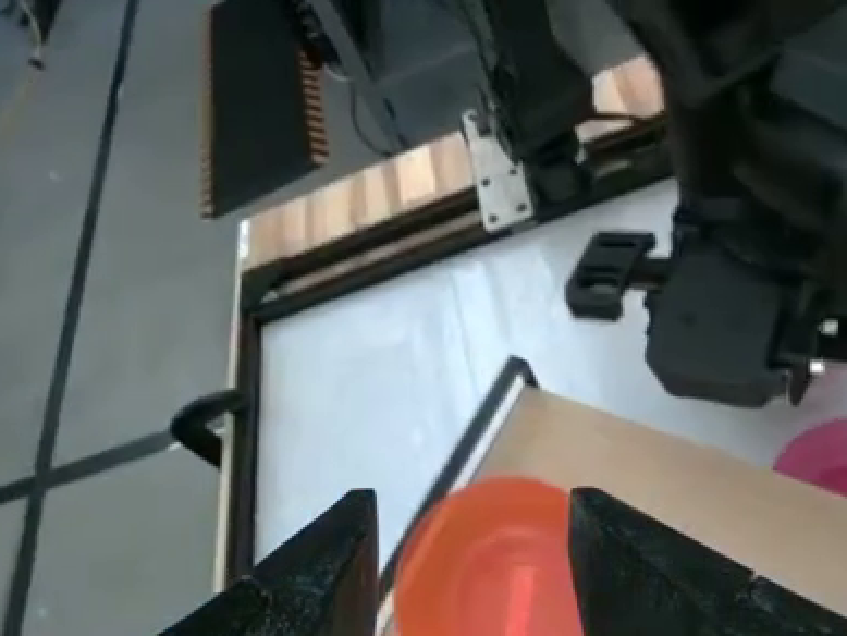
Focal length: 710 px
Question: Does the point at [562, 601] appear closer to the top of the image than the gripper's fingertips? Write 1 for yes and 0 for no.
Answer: 0.

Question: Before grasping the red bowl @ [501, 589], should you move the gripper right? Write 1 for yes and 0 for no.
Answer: 1

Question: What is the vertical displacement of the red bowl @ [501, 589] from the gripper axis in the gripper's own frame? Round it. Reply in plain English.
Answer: To line the gripper up with the red bowl @ [501, 589] in its own frame, it must move 17cm down.

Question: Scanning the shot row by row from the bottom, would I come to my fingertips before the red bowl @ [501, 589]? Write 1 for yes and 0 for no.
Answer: 0.

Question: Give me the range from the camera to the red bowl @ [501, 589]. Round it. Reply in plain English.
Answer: The red bowl @ [501, 589] has a depth from the camera of 38cm.

